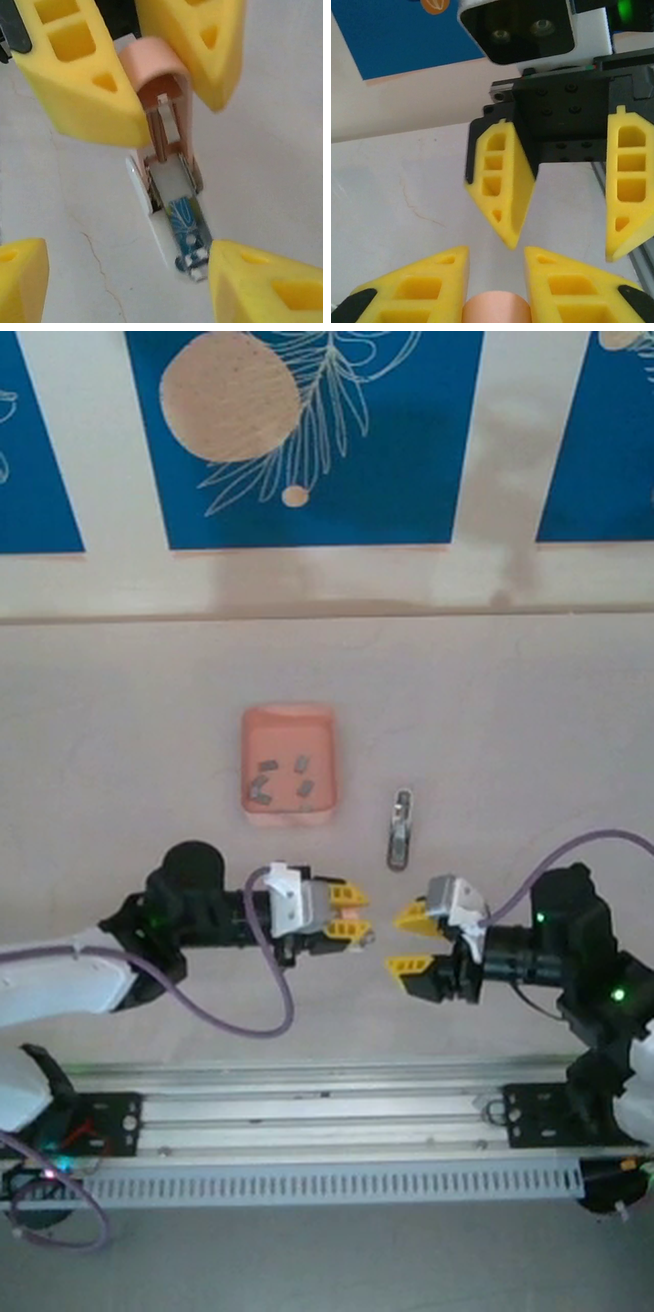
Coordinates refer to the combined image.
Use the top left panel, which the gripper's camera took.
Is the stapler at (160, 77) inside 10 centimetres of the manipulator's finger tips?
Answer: Yes
